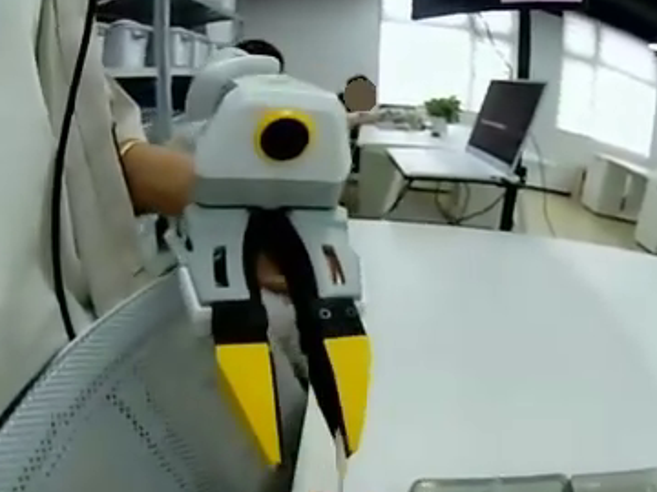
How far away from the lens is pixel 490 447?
10.73 inches

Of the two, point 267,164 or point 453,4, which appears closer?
point 267,164

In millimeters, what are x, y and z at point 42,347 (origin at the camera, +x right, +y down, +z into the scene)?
(-152, 44, 158)

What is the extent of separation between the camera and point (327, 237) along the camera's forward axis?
0.646 ft

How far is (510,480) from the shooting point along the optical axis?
0.20 m

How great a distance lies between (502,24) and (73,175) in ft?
16.55

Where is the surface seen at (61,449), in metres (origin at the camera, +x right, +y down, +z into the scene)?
(-0.138, 0.093, 0.140)

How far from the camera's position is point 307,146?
176 millimetres

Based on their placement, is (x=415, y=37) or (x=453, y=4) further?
(x=415, y=37)

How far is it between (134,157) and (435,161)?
76.8 centimetres

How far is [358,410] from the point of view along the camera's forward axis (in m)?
0.14

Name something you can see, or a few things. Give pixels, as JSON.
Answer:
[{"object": "thin clear plastic divider", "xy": [338, 469]}]

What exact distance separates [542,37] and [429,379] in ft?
16.62

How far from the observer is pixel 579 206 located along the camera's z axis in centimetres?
395.0

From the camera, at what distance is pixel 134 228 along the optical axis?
259 millimetres

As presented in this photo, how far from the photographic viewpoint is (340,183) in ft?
0.65

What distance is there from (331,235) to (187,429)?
0.548 ft

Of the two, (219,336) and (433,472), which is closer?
(219,336)
